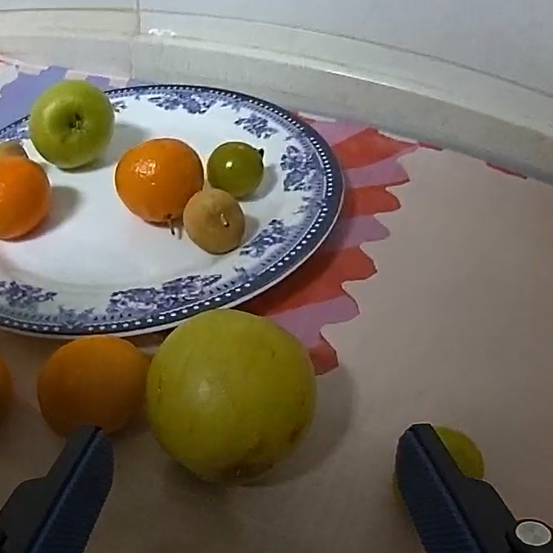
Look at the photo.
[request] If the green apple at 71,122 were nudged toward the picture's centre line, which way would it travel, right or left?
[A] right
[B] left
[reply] A
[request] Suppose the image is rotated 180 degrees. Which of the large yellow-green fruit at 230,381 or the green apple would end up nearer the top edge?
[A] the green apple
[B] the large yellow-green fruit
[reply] B
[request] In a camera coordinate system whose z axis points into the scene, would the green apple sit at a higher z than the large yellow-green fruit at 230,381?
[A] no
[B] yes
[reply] B
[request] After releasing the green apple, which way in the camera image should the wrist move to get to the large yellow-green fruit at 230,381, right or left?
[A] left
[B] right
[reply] B
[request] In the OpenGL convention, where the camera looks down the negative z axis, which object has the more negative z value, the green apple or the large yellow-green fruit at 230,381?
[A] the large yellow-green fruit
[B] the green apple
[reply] B
